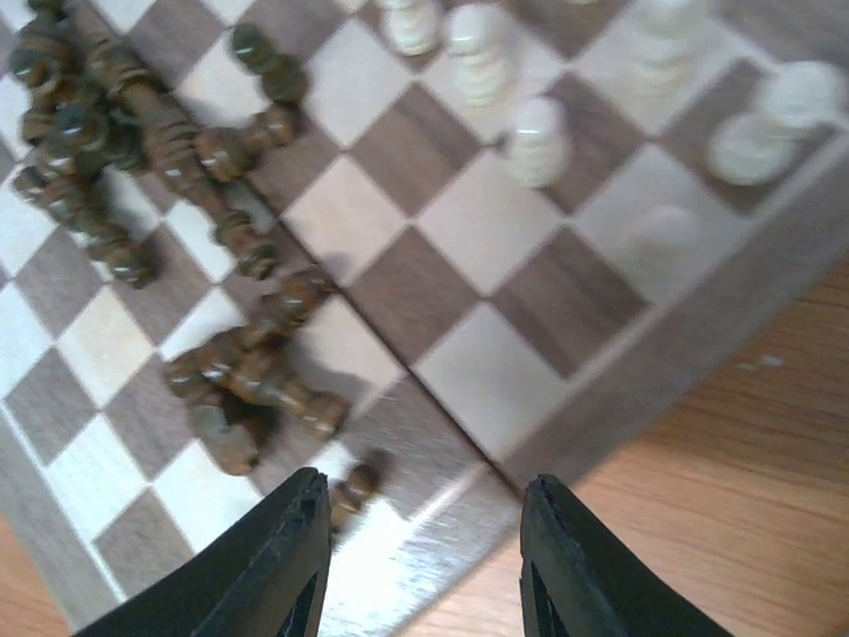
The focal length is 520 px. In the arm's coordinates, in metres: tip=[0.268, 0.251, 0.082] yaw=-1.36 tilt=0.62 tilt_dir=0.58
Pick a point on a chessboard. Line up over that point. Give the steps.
Chessboard: pixel (499, 352)
Spot straight below the gripper: (474, 451)
Error right in the picture ≈ 0.007 m
Error up in the picture ≈ 0.026 m
Picture right, in the arm's axes = (cos(yaw), sin(yaw)) = (cos(-1.36), sin(-1.36)) = (0.209, -0.978)
Picture up, in the arm's axes = (-sin(yaw), cos(yaw)) = (0.978, 0.209)
Move = error right × picture right + error up × picture up = 0.007 × (0.209, -0.978) + 0.026 × (0.978, 0.209) = (0.027, -0.001) m
New position = tip + move = (0.268, 0.251) + (0.027, -0.001) = (0.295, 0.250) m
Length of the move = √(0.027² + (-0.001)²) = 0.027 m
Lined up before the move (within 0.02 m)? 0.027 ≥ 0.02, so no
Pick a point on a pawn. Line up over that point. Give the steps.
Pawn: pixel (537, 145)
Spot straight below the gripper: (474, 451)
Error right in the picture ≈ 0.020 m
Error up in the picture ≈ 0.073 m
Picture right, in the arm's axes = (cos(yaw), sin(yaw)) = (cos(-1.36), sin(-1.36)) = (0.209, -0.978)
Picture up, in the arm's axes = (-sin(yaw), cos(yaw)) = (0.978, 0.209)
Move = error right × picture right + error up × picture up = 0.020 × (0.209, -0.978) + 0.073 × (0.978, 0.209) = (0.076, -0.004) m
New position = tip + move = (0.268, 0.251) + (0.076, -0.004) = (0.344, 0.247) m
Length of the move = √(0.076² + (-0.004)²) = 0.076 m
Lined up before the move (within 0.02 m)? 0.076 ≥ 0.02, so no
